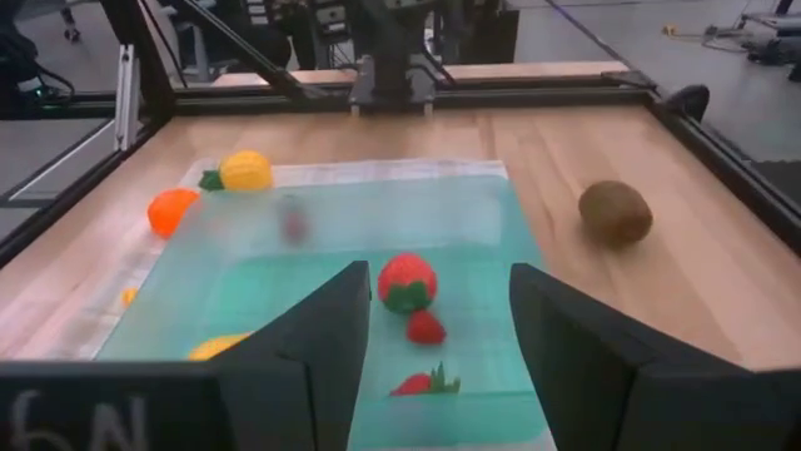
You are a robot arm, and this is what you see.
With the gripper camera fixed, should the lemon located at 245,168 be shifted right or left to centre it horizontally?
Right

which direction should the gripper slide sideways so it gets farther from the brown kiwi located at 613,207?
Left

Which way along the image's horizontal axis does the lemon located at 245,168 need to go to meet the strawberry located at 423,330? Reply with left or right.
Right

From the camera's viewpoint, does the lemon located at 245,168 sit closer or farther than the strawberry located at 423,330?
Farther

Up or down in the image: which way must the brown kiwi located at 613,207 move to reach the strawberry located at 423,330?
Down

With the lemon located at 245,168 as the fixed target, is the strawberry located at 423,330 moved down or up in the image?
Up

Moving the gripper 10 centimeters ahead, are its fingertips carried past the brown kiwi located at 613,207? (yes/no)
No

